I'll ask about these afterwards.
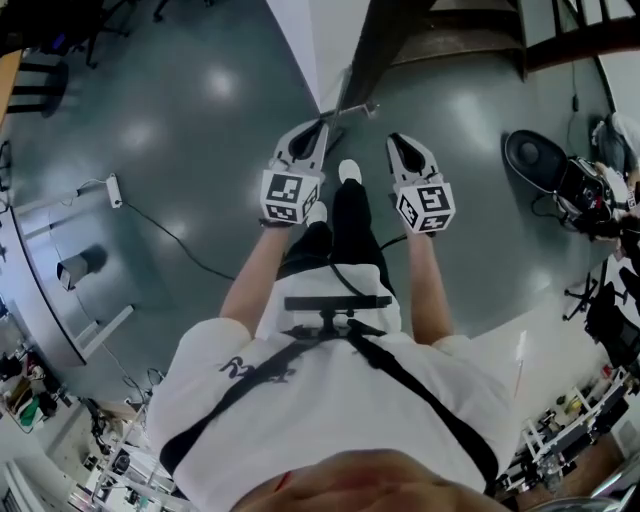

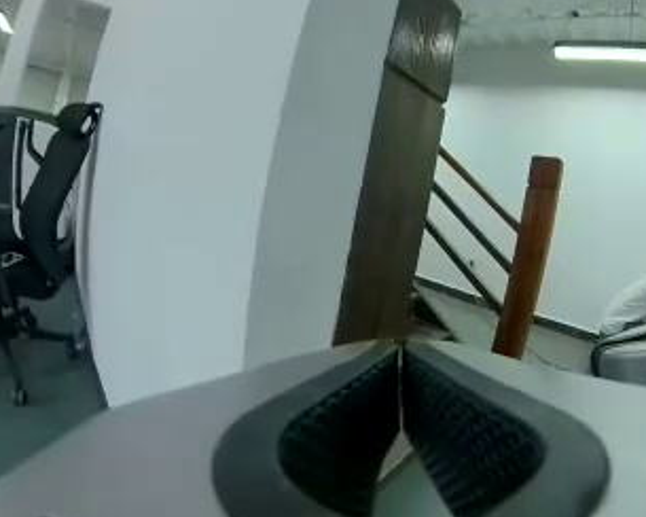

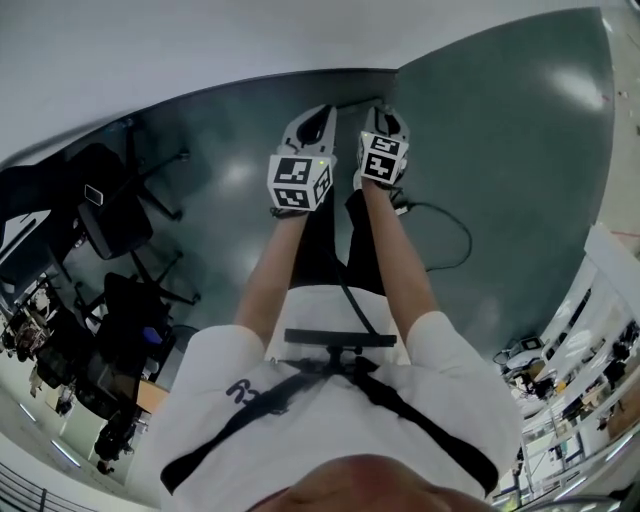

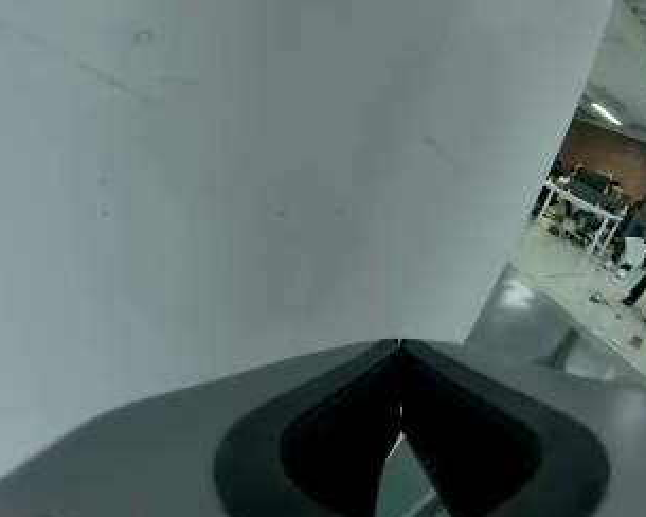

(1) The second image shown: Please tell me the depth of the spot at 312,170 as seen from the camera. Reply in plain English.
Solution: The depth of the spot at 312,170 is 0.26 m.
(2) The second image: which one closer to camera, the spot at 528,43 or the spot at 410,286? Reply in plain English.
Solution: When the spot at 528,43 and the spot at 410,286 are compared by distance to the camera, the closer is the spot at 410,286.
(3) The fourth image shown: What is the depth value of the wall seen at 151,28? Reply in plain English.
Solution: The wall seen at 151,28 has a depth from the camera of 0.14 m.
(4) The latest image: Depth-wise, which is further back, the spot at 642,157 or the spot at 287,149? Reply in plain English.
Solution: From the camera's viewpoint, the farther of the spot at 642,157 and the spot at 287,149 is the spot at 642,157.
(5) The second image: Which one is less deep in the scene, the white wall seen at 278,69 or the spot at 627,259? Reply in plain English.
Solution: In the depth comparison of the white wall seen at 278,69 and the spot at 627,259, the closer one is the white wall seen at 278,69.
